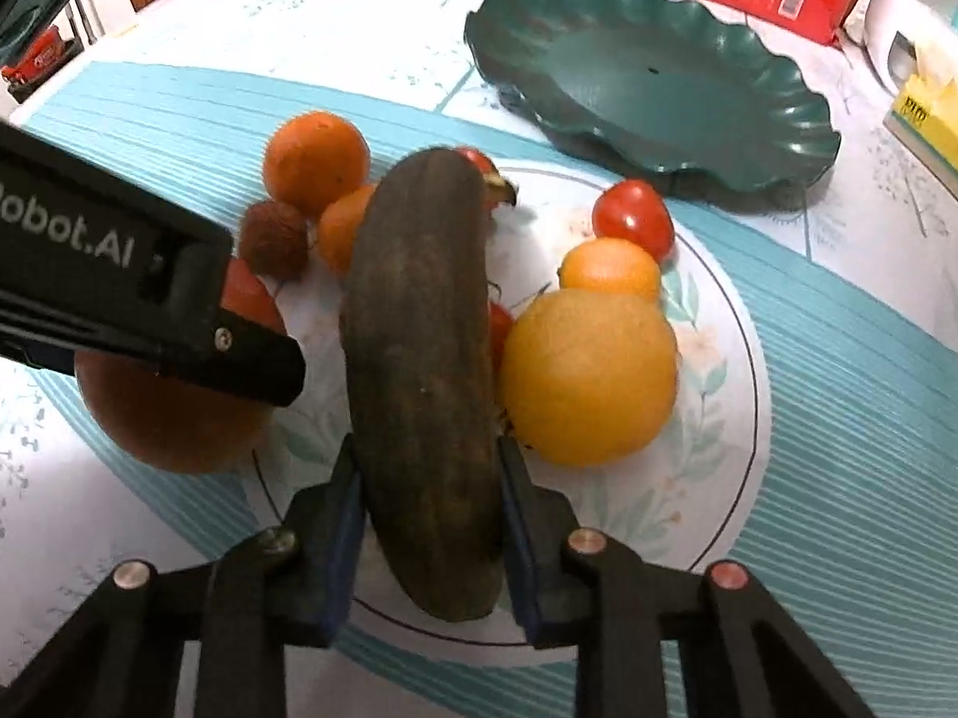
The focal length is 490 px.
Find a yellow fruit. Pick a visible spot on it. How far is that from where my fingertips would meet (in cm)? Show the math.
Where the fingertips would meet: pixel (433, 455), depth ≈ 12.9 cm
Yellow fruit: pixel (587, 362), depth ≈ 11.7 cm
Forward = object depth - fingertip depth = 11.7 - 12.9 = -1.2 cm
Right of the fingertips ≈ 3.9 cm
Down from the fingertips ≈ -2.6 cm
Distance = √(forward² + right² + down²) = √((-1.2)² + 3.9² + (-2.6)²) = 4.8 cm
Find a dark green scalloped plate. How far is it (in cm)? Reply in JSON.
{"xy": [632, 78], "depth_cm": 24.6}
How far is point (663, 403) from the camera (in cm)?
11.7
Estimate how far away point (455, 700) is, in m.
0.112
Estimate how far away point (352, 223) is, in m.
0.161
